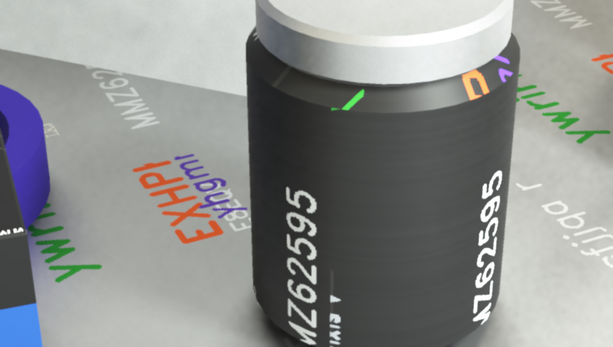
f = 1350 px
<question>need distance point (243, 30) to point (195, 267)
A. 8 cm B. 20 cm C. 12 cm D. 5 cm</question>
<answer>C.</answer>
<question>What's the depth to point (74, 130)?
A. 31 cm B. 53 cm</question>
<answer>B.</answer>
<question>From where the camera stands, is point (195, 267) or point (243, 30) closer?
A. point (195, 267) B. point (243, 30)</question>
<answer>A.</answer>
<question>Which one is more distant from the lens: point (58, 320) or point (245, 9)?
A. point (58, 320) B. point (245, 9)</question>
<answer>B.</answer>
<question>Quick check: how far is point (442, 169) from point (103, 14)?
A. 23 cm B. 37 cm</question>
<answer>A.</answer>
